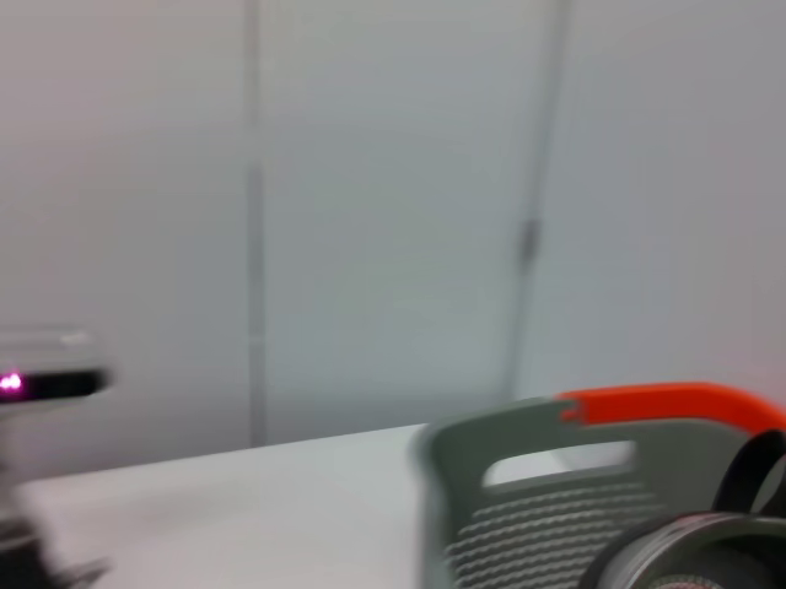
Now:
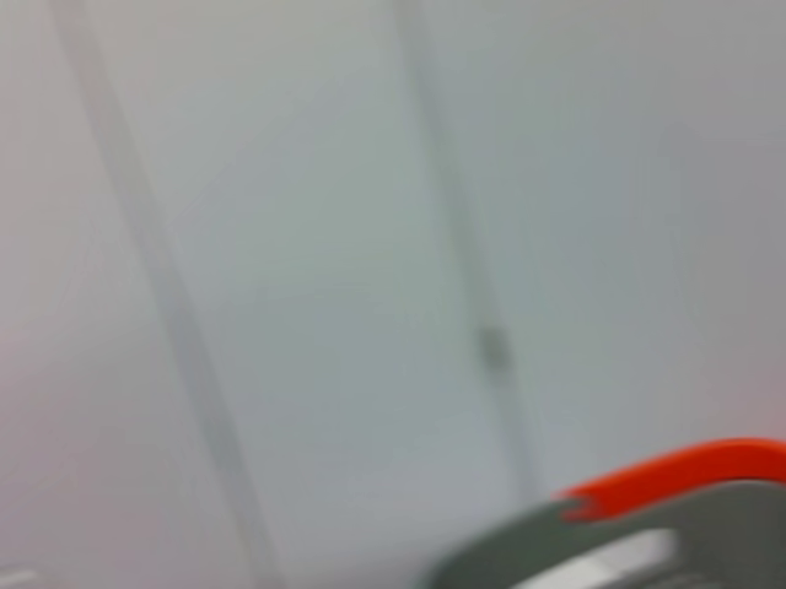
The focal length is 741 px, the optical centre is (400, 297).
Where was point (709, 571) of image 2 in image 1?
[646, 483]
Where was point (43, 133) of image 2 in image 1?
out of view
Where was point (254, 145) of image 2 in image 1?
out of view
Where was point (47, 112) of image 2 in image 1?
out of view
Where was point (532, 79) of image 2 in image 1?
out of view
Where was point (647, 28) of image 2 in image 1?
out of view
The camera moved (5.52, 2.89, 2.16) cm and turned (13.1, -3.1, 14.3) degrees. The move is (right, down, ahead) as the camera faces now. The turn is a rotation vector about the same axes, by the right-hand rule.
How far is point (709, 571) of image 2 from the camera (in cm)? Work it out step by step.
Same point in image 1: (646, 483)
Lens distortion: small
Without the rotation = (646, 483) rotated by (-13.1, 3.1, -14.3) degrees = (778, 600)
Parallax in x = 778 - 709 = 69 px
Pixels from centre = 778 - 400 = 378 px
Depth = (focal length * move right - pixels from centre * move ahead) / parallax = (741 * 5.52 - 378 * 2.16) / 69 = (4090.32 - 816.48) / 69 = 3273.84 / 69 = 47.4 cm
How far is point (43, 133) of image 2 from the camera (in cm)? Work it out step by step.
Same point in image 1: out of view, so can't triangulate
Estimated depth ≈ 53.8 cm
